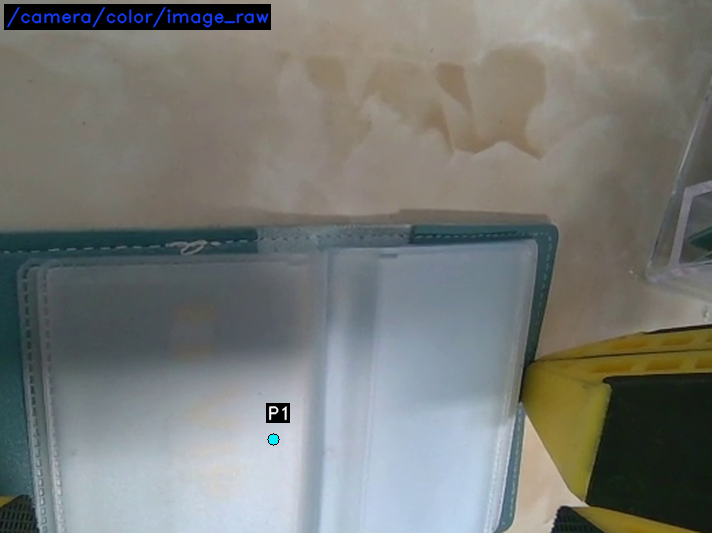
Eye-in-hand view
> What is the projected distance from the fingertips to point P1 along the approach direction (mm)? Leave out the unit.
31
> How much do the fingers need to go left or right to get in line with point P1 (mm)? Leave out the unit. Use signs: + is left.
+5
